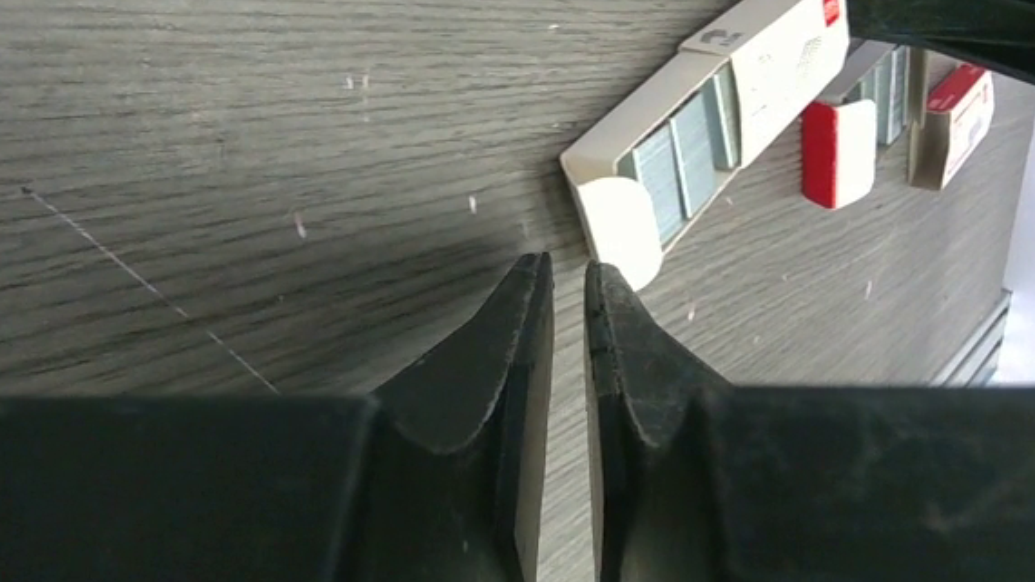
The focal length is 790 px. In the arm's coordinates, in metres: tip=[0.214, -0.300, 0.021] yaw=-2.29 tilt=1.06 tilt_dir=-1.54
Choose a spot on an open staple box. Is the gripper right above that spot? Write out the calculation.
Open staple box: pixel (718, 116)
Where the gripper would land: (524, 267)
Error right in the image ≈ 0.044 m
Error up in the image ≈ 0.027 m
Image right, in the arm's axes = (cos(yaw), sin(yaw)) = (cos(-2.29), sin(-2.29)) = (-0.659, -0.752)
Image up, in the arm's axes = (-sin(yaw), cos(yaw)) = (0.752, -0.659)
Move = error right × image right + error up × image up = 0.044 × (-0.659, -0.752) + 0.027 × (0.752, -0.659) = (-0.009, -0.051) m
Goal = tip + move = (0.214, -0.300) + (-0.009, -0.051) = (0.205, -0.351) m
Length of the move = √((-0.009)² + (-0.051)²) = 0.052 m
Lined up (within 0.02 m)? 0.052 ≥ 0.02, so no
